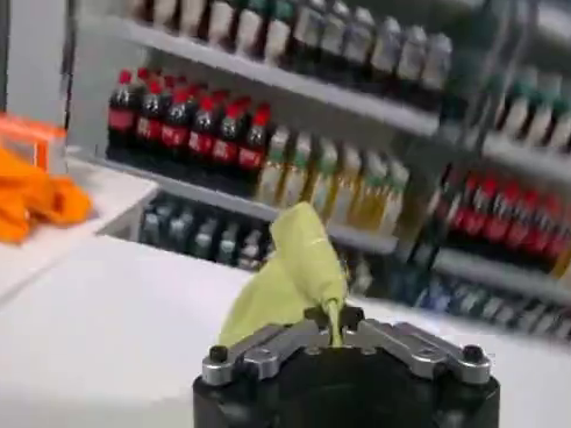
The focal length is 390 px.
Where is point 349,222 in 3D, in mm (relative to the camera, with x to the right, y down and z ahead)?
(190, 26, 1123)

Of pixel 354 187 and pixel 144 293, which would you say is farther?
pixel 354 187

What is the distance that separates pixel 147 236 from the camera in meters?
1.125

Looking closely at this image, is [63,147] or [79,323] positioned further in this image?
[63,147]

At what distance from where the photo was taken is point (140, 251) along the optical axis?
1.865 feet

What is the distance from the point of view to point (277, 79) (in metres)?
1.009

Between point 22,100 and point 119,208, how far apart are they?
1.310 m

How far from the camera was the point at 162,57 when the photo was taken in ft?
4.300

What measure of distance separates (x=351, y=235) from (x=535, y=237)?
0.574m

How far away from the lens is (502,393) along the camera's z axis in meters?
0.482

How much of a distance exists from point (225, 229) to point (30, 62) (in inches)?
43.44

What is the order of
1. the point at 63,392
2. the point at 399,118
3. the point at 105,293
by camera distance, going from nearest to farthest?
the point at 63,392, the point at 105,293, the point at 399,118

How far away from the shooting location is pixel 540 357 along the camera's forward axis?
0.591 m

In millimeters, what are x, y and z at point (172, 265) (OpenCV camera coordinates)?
(-160, 74, 558)

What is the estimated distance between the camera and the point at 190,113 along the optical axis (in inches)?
41.38

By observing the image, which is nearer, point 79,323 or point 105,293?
point 79,323

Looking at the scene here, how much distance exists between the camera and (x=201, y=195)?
1077 mm

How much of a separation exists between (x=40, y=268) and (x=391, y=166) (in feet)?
3.011

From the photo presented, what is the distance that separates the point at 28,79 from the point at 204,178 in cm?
105.3

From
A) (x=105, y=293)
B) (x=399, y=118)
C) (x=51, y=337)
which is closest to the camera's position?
(x=51, y=337)

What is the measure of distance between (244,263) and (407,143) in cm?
65.0

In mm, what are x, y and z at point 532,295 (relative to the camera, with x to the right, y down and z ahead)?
(926, 307, 1370)

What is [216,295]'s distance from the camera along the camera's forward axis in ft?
1.696
